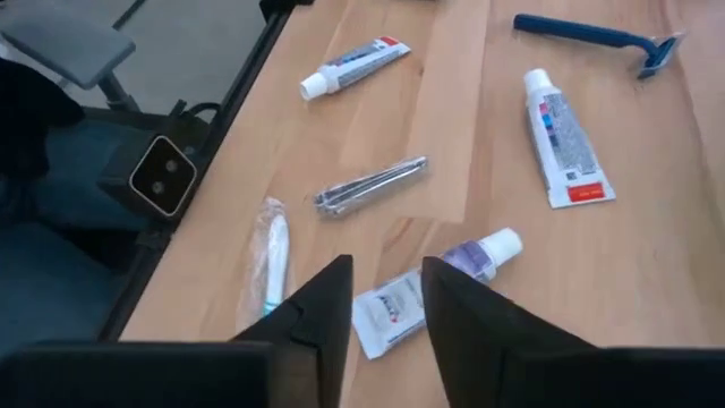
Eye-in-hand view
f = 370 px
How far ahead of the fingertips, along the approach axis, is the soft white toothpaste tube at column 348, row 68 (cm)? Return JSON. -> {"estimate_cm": 22.0}
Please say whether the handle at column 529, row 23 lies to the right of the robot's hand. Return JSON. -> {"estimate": true}
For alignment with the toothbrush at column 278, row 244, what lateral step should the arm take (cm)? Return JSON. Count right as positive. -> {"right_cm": -6.4}
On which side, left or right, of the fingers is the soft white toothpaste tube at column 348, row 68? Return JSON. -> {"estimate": "left"}
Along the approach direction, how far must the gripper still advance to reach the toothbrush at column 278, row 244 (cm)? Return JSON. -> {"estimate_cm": 11.7}
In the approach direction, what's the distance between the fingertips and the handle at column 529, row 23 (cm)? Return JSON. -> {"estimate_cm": 24.0}
